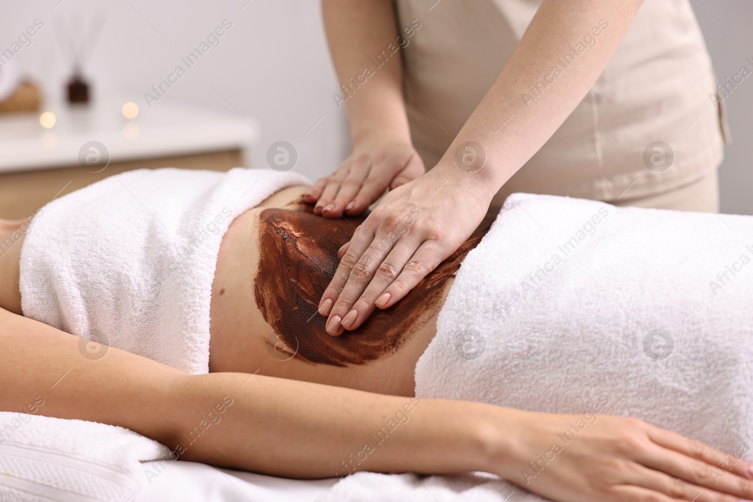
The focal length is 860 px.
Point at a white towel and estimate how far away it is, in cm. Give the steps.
Location: (138, 258)
Opposite edges: (29, 317), (298, 174)
Apparent size = sqrt((298 - 29)^2 + (317 - 174)^2) = 305 px
Actual size: about 29.0 cm
Distance from the camera = focal length * actual size / apparent size = 860 * 29.0 / 305 = 81.8 cm
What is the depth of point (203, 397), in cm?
71.2
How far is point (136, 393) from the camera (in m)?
0.729
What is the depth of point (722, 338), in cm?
64.8
